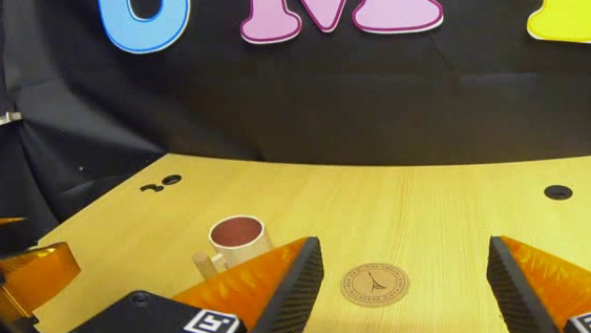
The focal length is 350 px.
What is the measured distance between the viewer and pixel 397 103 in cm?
58.0

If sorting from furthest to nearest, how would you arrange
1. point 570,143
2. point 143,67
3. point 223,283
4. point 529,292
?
1. point 143,67
2. point 570,143
3. point 223,283
4. point 529,292

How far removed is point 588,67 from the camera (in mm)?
398

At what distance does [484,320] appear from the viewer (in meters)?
0.310

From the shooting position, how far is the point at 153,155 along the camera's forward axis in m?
0.896

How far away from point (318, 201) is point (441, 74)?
34.0 cm

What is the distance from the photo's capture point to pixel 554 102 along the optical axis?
465 millimetres

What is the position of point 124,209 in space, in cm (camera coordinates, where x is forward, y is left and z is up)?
(65.5, 37.2, -12.2)

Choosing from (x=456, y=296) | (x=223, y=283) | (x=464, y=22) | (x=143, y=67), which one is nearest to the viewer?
(x=223, y=283)

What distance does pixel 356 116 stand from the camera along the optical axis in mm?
625

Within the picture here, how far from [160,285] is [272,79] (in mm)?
463

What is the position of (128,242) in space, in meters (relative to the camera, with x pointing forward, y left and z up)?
(0.553, 0.313, -0.170)

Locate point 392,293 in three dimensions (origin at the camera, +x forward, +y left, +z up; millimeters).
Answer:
(391, -107, -188)

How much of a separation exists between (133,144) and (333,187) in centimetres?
58.4

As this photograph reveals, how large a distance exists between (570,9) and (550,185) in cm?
36.4

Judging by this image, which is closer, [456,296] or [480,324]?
[480,324]

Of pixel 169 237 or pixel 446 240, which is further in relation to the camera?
pixel 169 237

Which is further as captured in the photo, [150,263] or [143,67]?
[143,67]

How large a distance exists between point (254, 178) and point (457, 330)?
0.524 metres

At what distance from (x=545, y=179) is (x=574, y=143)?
0.113 meters

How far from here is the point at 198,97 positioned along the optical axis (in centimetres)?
71.7

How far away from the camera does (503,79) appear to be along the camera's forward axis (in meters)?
0.478

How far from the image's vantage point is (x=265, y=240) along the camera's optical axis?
1.377 ft
